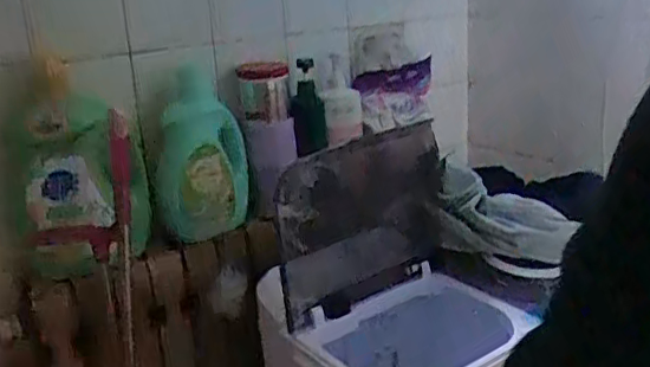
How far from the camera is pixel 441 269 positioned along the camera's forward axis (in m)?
1.161

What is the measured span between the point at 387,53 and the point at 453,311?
654 mm

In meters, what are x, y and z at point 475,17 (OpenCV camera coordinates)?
(0.393, -0.433, 1.736)

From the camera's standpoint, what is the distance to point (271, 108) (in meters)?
1.299

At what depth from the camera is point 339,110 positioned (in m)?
1.397

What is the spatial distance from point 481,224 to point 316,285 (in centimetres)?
31.6

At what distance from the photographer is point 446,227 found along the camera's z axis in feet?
3.783

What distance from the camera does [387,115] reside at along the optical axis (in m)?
1.462

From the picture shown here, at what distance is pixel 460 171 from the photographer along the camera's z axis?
5.215 feet

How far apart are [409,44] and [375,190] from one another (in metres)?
0.562

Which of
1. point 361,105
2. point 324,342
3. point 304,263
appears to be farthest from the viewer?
point 361,105

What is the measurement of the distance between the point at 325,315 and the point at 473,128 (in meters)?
0.789

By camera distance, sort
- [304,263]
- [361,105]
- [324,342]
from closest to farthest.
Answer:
1. [324,342]
2. [304,263]
3. [361,105]

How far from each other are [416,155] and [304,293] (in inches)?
13.79

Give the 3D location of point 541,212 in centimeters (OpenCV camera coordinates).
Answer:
(36.6, 4.9, 112.4)

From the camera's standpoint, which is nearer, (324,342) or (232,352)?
(324,342)

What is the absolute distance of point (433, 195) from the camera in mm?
1398

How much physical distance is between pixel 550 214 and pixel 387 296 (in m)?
0.306

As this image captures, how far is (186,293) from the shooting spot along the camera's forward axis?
1.064 meters

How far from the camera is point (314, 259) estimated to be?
118.1cm

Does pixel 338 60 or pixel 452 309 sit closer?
pixel 452 309

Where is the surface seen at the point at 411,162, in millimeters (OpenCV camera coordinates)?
(169, -40, 1296)

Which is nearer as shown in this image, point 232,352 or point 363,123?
point 232,352
